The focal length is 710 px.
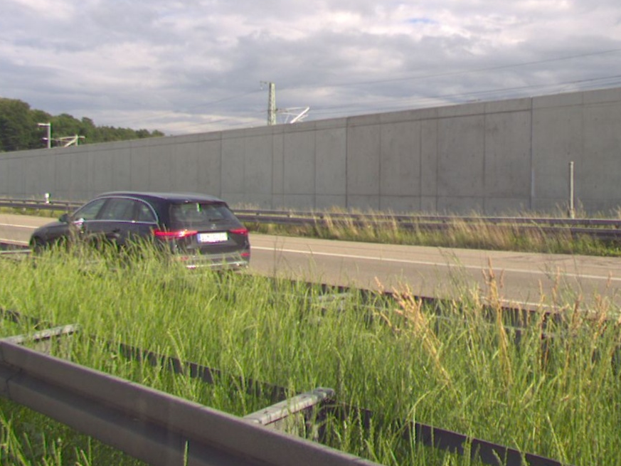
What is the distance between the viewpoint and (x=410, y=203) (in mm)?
31084

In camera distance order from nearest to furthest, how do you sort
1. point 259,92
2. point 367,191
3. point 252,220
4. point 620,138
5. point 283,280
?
point 283,280, point 252,220, point 620,138, point 367,191, point 259,92

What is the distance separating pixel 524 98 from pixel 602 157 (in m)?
3.95

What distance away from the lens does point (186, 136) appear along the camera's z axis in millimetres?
43579

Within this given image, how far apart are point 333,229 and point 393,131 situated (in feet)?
76.5

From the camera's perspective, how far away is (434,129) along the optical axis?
98.2ft

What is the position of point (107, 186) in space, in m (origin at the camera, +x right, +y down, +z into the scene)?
(-13.80, -3.21, 50.50)

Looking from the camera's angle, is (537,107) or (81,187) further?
(81,187)

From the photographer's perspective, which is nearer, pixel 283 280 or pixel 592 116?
pixel 283 280

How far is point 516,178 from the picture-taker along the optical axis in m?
27.1

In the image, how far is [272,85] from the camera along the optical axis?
70057 mm

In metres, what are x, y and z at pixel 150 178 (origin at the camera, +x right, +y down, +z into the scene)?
(-10.11, -3.44, 46.66)

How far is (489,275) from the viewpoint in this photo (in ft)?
43.5

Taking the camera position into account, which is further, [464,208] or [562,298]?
[464,208]

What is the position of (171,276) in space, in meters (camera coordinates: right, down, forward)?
(-1.23, 0.37, 6.62)

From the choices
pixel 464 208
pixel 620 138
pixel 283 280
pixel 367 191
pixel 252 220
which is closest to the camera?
pixel 283 280

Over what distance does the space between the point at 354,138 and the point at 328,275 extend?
82.3 ft

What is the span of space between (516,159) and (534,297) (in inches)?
698

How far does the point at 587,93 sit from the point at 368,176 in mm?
11273

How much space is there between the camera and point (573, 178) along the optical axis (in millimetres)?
25290

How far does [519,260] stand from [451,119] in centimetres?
1358

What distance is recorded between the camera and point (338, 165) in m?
34.2

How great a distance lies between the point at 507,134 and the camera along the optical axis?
27209 mm
